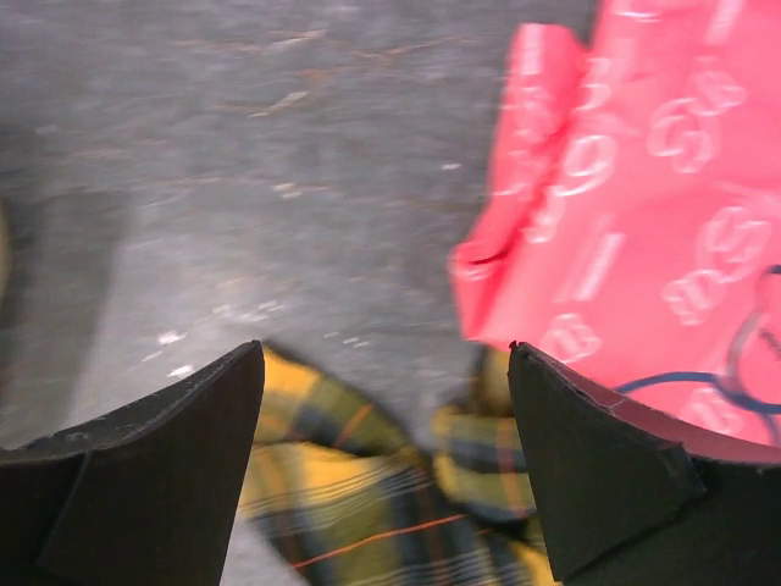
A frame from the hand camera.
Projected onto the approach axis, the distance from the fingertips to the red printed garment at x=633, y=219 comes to 11.6 cm.
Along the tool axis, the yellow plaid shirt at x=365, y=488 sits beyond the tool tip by 1.2 cm.
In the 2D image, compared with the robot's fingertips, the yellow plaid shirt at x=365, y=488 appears lower.
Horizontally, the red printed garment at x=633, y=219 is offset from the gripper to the right.
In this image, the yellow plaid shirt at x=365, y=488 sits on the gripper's left.
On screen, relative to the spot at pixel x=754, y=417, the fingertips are higher.
